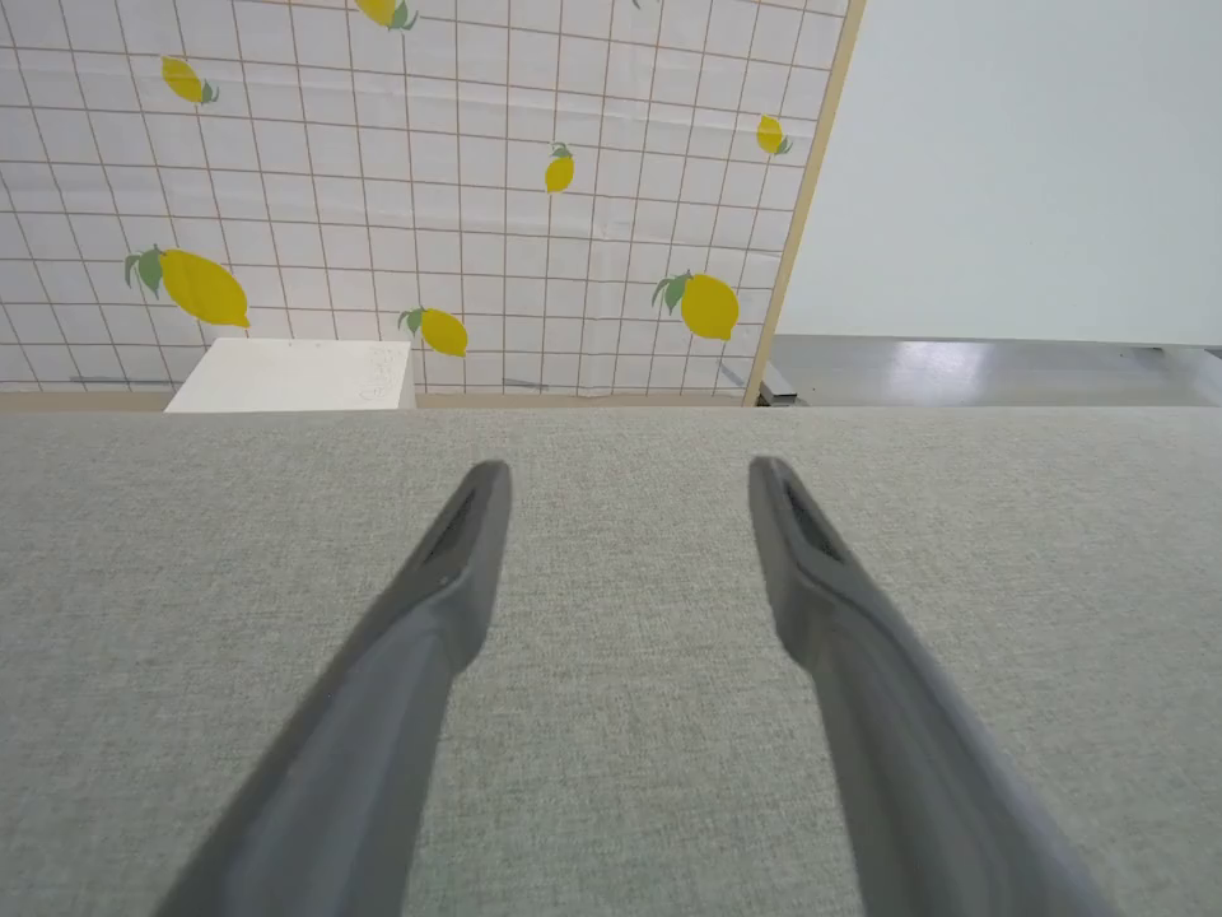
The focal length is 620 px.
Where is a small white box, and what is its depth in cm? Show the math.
Position in the image: (260, 373)
Edges: (190, 375), (411, 375)
Span in pixels = 411 - 190 = 221 px
Physical span ≈ 23.3 cm
Depth = focal length · physical span / span in pixels = 620 · 23.3 / 221 = 65.4 cm
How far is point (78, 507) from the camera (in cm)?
20.7
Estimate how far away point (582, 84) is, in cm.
63.7
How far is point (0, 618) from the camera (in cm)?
16.6
